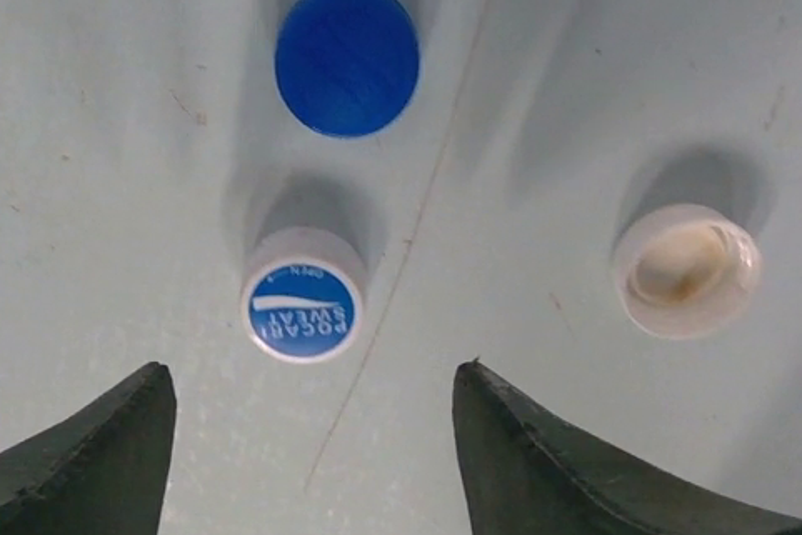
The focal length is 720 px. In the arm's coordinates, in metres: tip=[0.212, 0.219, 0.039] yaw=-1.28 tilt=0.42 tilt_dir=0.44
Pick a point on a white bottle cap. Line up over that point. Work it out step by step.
White bottle cap: pixel (684, 255)
Spot straight below the gripper: (317, 331)
Error right in the picture ~ 0.085 m
Error up in the picture ~ 0.015 m
Picture right, in the arm's axes = (cos(yaw), sin(yaw)) = (cos(-1.28), sin(-1.28)) = (0.287, -0.958)
Picture up, in the arm's axes = (-sin(yaw), cos(yaw)) = (0.958, 0.287)
Move = error right * picture right + error up * picture up = 0.085 * (0.287, -0.958) + 0.015 * (0.958, 0.287) = (0.039, -0.077) m
Target = tip + move = (0.212, 0.219) + (0.039, -0.077) = (0.251, 0.142) m
Length of the move = sqrt(0.039**2 + (-0.077)**2) = 0.086 m
Lined up to begin with (within 0.02 m)? 0.086 >= 0.02, so no
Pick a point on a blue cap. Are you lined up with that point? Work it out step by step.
Blue cap: pixel (345, 52)
Spot straight below the gripper: (317, 331)
Error right in the picture ~ 0.006 m
Error up in the picture ~ 0.062 m
Picture right, in the arm's axes = (cos(yaw), sin(yaw)) = (cos(-1.28), sin(-1.28)) = (0.287, -0.958)
Picture up, in the arm's axes = (-sin(yaw), cos(yaw)) = (0.958, 0.287)
Move = error right * picture right + error up * picture up = 0.006 * (0.287, -0.958) + 0.062 * (0.958, 0.287) = (0.061, 0.012) m
Target = tip + move = (0.212, 0.219) + (0.061, 0.012) = (0.273, 0.231) m
Length of the move = sqrt(0.061**2 + 0.012**2) = 0.062 m
Lined up (within 0.02 m)? 0.062 >= 0.02, so no
